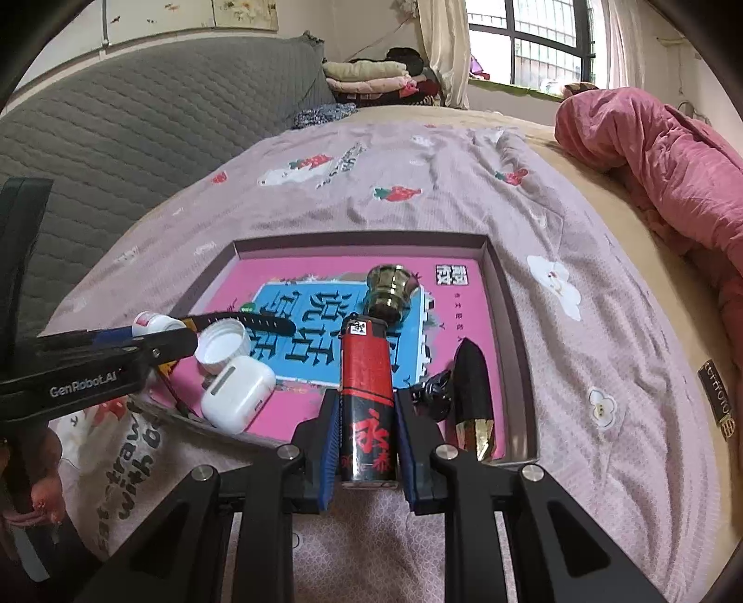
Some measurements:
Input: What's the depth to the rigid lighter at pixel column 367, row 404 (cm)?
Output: about 10.9 cm
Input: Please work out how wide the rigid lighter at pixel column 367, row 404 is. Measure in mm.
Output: about 21 mm
